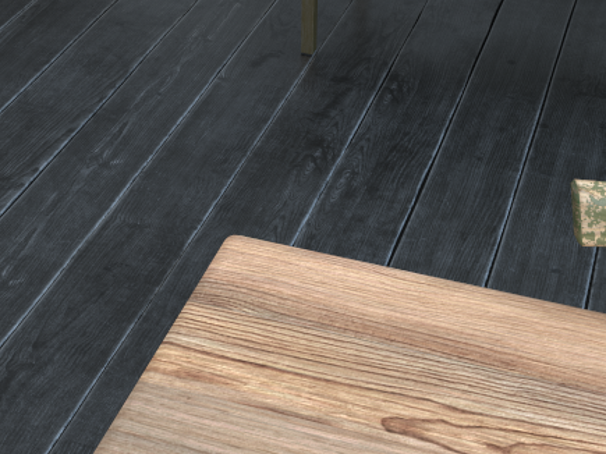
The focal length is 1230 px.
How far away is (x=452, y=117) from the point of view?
2.56 meters

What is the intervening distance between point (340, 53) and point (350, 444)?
6.19ft

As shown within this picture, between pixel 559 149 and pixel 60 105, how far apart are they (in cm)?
102

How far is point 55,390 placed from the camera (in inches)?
77.3

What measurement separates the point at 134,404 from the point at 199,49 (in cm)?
186

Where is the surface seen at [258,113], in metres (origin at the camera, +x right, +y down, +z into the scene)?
(-0.09, -0.23, 2.55)

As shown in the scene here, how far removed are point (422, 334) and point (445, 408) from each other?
78 mm

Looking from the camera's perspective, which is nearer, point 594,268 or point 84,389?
point 84,389

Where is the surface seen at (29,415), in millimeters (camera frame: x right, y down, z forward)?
(-392, 266, 1927)

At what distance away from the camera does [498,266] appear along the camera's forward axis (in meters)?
2.18

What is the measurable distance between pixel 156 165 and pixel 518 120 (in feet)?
2.44

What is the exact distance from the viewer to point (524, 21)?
113 inches

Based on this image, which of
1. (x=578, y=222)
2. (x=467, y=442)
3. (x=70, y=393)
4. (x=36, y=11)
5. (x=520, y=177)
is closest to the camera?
(x=467, y=442)

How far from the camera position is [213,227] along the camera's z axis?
2259 mm

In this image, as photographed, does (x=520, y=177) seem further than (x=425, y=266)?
Yes

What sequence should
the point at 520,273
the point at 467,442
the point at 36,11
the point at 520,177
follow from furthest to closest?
1. the point at 36,11
2. the point at 520,177
3. the point at 520,273
4. the point at 467,442

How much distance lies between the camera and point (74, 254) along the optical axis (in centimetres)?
221

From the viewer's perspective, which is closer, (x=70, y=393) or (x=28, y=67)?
(x=70, y=393)

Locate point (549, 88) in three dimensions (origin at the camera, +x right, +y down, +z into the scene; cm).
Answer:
(54, -30, 263)

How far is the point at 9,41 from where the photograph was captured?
2.77 metres

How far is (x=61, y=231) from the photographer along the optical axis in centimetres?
225

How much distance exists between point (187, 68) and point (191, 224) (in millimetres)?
537

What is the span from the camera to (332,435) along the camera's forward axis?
0.94 metres
